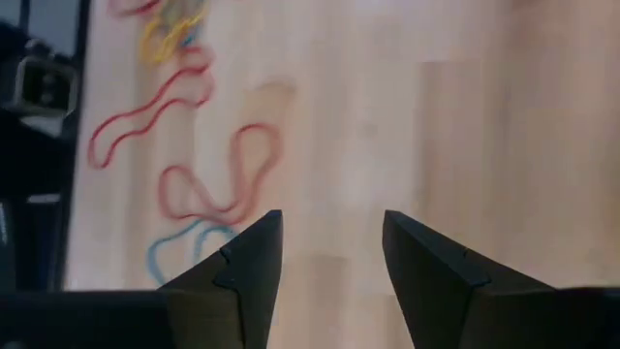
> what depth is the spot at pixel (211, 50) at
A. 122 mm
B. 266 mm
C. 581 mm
B. 266 mm
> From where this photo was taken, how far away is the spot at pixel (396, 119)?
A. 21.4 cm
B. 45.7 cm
A. 21.4 cm
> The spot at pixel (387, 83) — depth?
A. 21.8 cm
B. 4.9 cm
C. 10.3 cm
A. 21.8 cm
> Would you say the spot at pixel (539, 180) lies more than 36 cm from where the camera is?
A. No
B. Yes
A. No
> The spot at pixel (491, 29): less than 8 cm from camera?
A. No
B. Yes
A. No
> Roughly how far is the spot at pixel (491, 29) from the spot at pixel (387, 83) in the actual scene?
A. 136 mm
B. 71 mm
B. 71 mm
